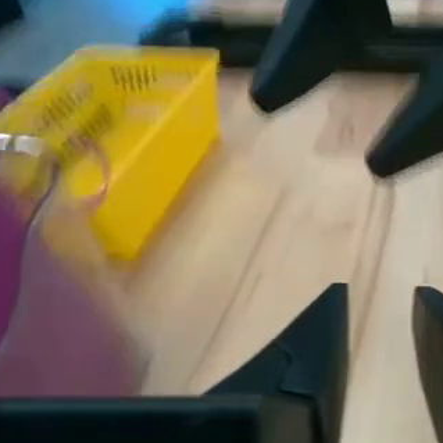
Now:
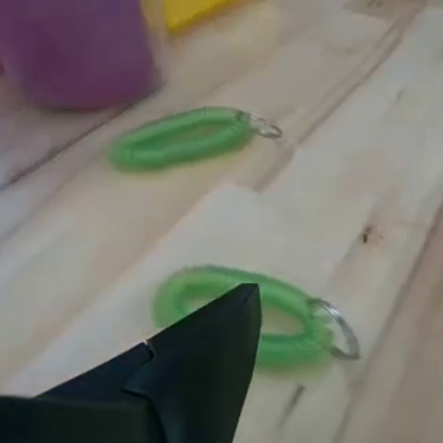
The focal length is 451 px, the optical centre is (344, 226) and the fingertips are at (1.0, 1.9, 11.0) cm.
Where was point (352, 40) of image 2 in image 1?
[341, 206]
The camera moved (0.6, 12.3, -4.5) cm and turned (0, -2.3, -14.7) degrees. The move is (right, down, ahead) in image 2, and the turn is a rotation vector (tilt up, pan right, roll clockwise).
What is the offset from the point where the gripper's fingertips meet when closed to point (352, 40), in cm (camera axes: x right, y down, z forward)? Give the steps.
In image 1: (341, 206)
Lens distortion: small
Without the rotation = (341, 206) rotated by (0, 2.3, 14.7) degrees = (364, 208)
Parallax in y = 208 - 40 = 168 px
Pixels from centre = 208 - 226 = -18 px
Depth = (focal length × move down - pixels from centre × move ahead) / parallax = (451 × 12.3 - (-18) × (-4.5)) / 168 = (5547.3 - 81) / 168 = 5466.3 / 168 = 32.5 cm
Right of the camera = (x - centre x) × depth / focal length = (352 - 344) × 32.5 / 451 = 0.6 cm
Down from the camera = (y - centre y) × depth / focal length = (40 - 226) × 32.5 / 451 = -13.4 cm
From the fingertips = (right, down, depth) - fingertips = (0.6, -13.4, 32.5) - (1.0, 1.9, 11.0) = (-0.4, -15.3, 21.5) cm
Between the fingers? no
